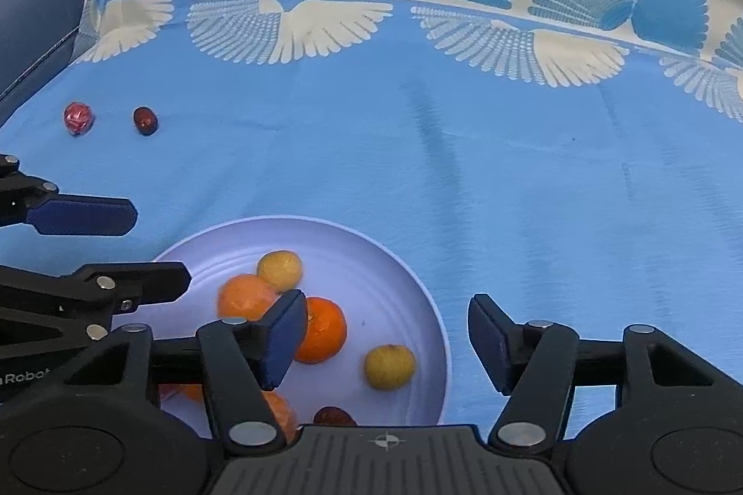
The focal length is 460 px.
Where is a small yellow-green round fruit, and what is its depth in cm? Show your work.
Pixel: (390, 365)
Edges: (363, 367), (415, 367)
Size in the image = 415 − 363 = 52 px
Actual size ≈ 2.7 cm
Depth = focal length × actual size ÷ size in the image = 460 × 2.7 ÷ 52 = 23.9 cm
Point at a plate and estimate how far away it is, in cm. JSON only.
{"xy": [387, 304], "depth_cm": 26.6}
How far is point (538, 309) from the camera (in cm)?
26.9
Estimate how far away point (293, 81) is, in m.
0.442
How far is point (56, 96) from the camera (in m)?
0.430
